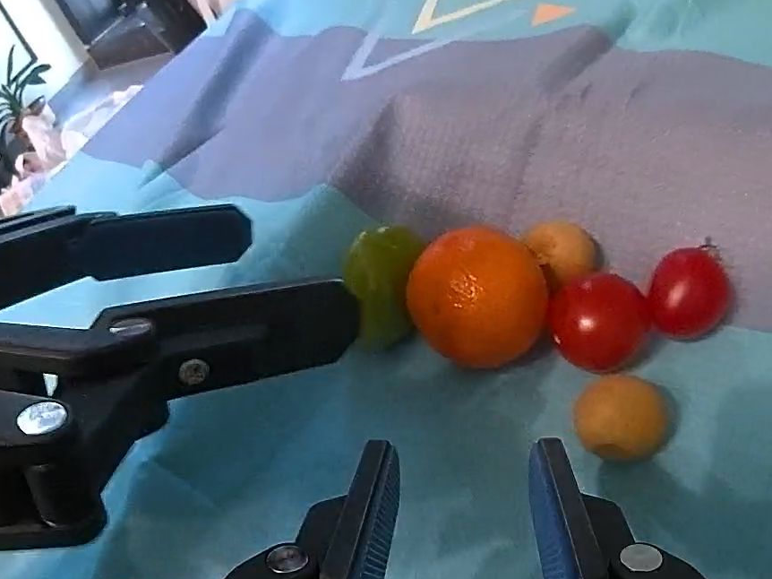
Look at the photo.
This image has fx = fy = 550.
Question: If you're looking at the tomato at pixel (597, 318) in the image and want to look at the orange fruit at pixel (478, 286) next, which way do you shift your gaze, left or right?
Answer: Left

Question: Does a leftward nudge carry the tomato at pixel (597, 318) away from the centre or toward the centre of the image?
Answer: Toward the centre

